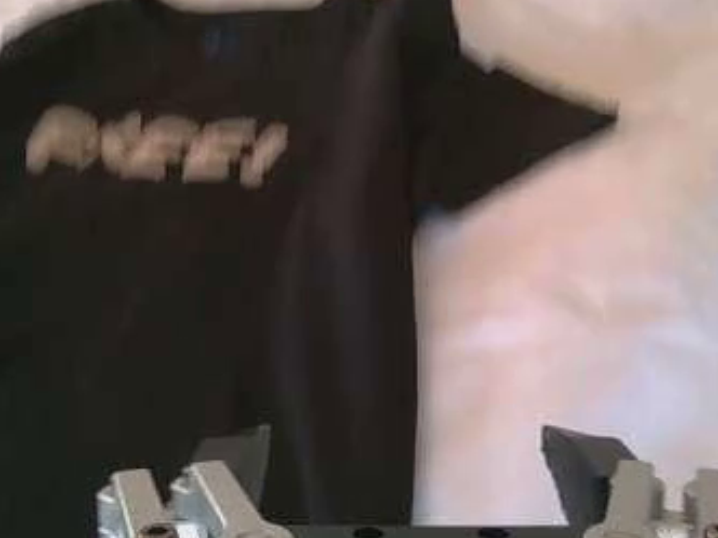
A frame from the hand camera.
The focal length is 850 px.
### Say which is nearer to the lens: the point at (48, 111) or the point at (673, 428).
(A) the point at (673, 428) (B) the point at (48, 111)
(A) the point at (673, 428)

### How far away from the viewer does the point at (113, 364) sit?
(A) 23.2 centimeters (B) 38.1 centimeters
(B) 38.1 centimeters

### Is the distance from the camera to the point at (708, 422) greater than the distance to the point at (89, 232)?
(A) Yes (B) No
(B) No

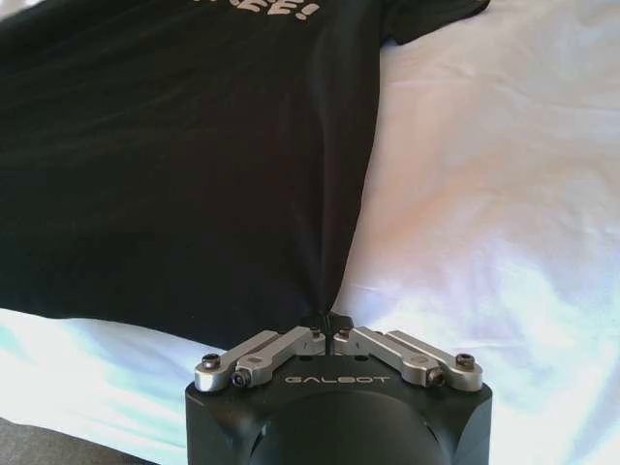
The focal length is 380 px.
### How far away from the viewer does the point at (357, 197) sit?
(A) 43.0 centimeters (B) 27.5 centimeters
(B) 27.5 centimeters

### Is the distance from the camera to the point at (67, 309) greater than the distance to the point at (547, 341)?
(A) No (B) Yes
(B) Yes

